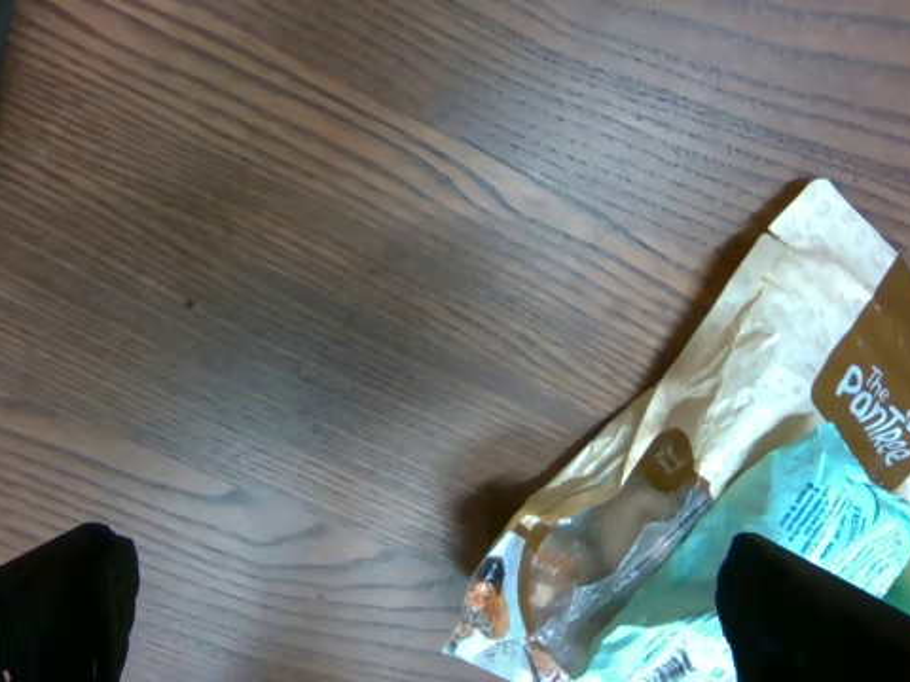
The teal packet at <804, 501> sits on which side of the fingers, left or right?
Right
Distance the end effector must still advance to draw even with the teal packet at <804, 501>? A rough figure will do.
9 cm
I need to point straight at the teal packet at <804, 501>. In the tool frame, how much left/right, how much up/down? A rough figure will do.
Right: 13 cm; down: 6 cm
